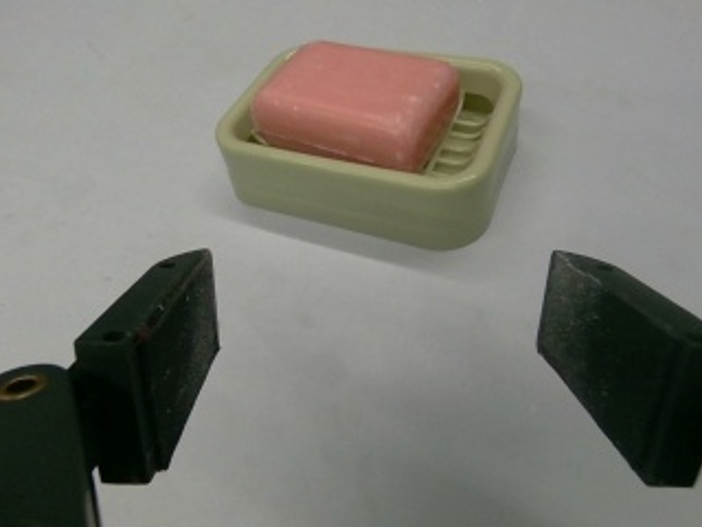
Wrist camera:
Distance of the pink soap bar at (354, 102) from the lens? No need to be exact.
Around 19 centimetres.
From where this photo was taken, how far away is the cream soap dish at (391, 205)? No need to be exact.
Around 18 centimetres.
